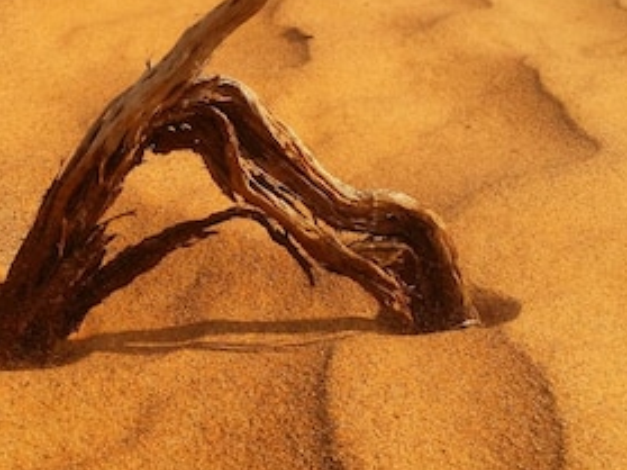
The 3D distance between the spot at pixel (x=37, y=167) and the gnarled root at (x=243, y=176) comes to 23.2 centimetres.
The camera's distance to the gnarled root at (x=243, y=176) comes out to 81.2 centimetres.
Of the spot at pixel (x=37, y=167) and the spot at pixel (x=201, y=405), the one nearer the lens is the spot at pixel (x=201, y=405).
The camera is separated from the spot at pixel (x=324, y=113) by 113.8 centimetres.
